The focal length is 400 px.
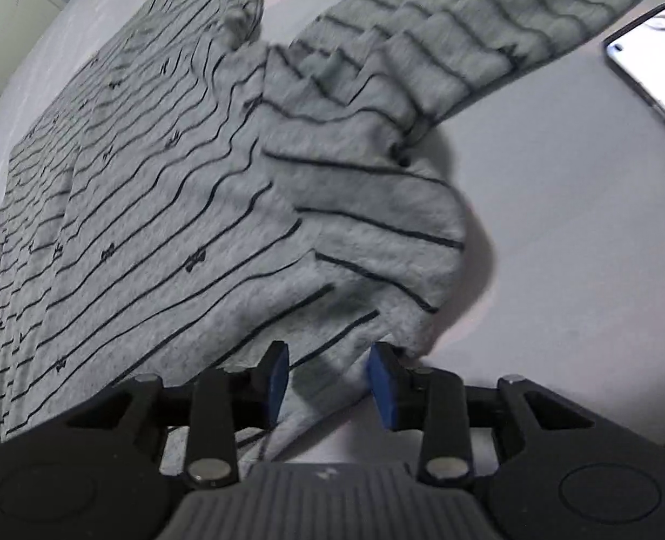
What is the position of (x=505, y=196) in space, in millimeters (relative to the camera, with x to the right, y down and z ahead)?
(68, -28, 149)

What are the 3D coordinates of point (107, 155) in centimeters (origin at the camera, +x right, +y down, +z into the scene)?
(-19.0, -9.6, 29.8)

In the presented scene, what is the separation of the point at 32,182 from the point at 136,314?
37.0 cm

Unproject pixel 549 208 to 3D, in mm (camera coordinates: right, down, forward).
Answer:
(83, -23, 140)

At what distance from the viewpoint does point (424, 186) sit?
139 millimetres

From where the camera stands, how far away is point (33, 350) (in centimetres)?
27.7

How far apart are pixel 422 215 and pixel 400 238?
0.039ft

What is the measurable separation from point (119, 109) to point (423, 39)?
28.8 centimetres

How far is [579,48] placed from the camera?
5.75 inches

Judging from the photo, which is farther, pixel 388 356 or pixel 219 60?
pixel 219 60

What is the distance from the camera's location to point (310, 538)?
4.5cm

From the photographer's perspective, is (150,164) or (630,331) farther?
(150,164)

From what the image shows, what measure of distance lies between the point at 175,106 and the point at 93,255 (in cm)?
12.3

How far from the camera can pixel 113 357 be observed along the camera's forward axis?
211 mm

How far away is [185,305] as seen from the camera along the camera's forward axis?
0.196 m

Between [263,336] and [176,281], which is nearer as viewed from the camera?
[263,336]

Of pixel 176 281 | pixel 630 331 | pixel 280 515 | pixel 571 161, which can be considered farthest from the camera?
pixel 176 281

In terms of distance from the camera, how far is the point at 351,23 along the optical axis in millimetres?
204

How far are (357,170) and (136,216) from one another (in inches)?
6.49

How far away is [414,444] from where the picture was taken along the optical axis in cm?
14.0

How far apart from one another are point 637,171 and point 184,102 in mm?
274

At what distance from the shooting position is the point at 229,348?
17.5 centimetres

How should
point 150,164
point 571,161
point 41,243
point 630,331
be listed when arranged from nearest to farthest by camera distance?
point 630,331 < point 571,161 < point 150,164 < point 41,243
